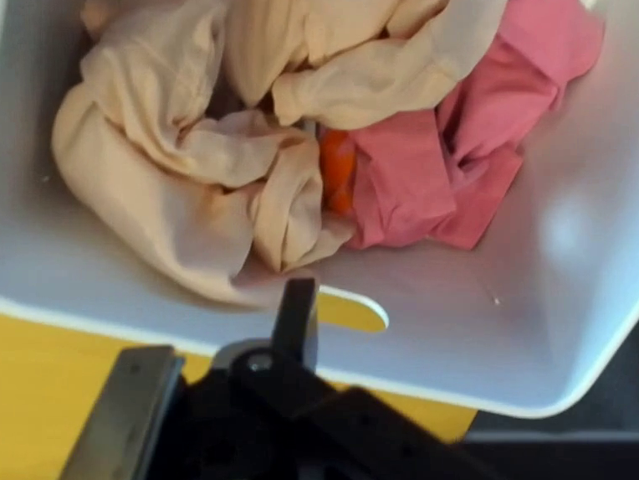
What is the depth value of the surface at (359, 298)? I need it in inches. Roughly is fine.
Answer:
13 inches
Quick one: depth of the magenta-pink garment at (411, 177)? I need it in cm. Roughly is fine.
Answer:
34 centimetres
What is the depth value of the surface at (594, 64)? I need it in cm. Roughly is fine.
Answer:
34 centimetres
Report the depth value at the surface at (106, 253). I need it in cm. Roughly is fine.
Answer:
29 centimetres
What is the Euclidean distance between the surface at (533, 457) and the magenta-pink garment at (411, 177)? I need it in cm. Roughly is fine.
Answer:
26 centimetres
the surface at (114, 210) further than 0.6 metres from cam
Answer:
no
